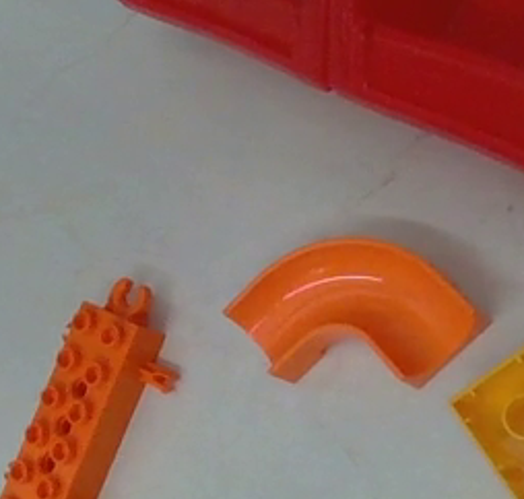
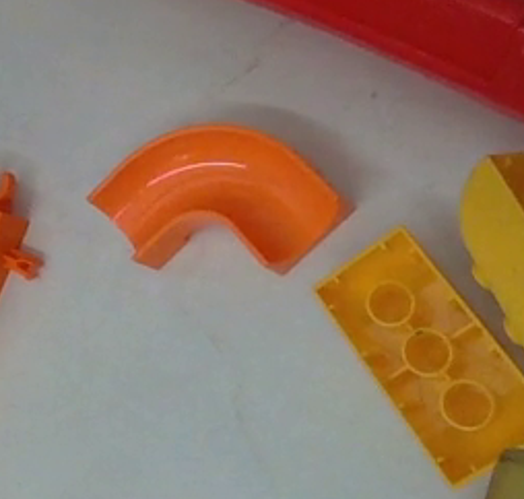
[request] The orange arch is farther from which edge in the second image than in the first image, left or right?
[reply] right
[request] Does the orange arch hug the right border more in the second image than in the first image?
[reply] no
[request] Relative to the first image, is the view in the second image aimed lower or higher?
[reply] lower
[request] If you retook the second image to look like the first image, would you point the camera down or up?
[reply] up
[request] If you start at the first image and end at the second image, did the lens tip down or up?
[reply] down
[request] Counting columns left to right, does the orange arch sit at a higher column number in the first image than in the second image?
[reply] yes
